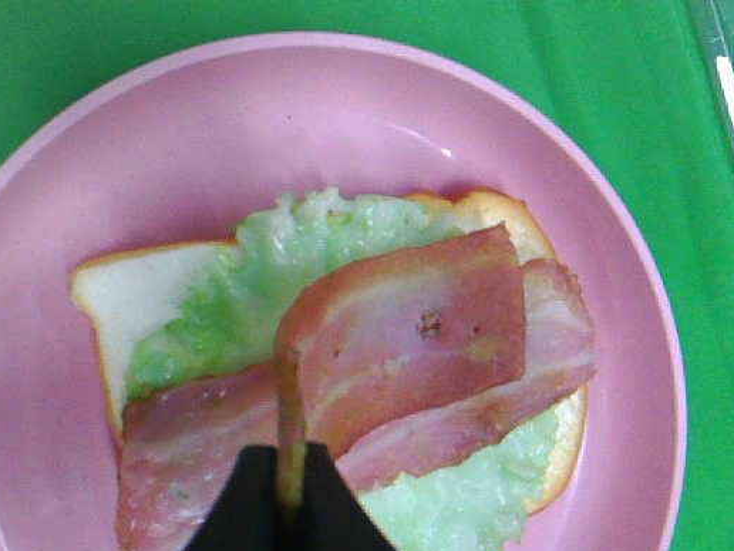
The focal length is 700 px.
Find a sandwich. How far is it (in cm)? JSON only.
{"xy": [463, 444], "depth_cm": 18.8}
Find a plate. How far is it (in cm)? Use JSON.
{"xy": [2, 490], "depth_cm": 17.9}
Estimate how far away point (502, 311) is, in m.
0.177
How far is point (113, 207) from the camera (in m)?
0.184
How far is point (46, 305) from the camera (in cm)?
18.3
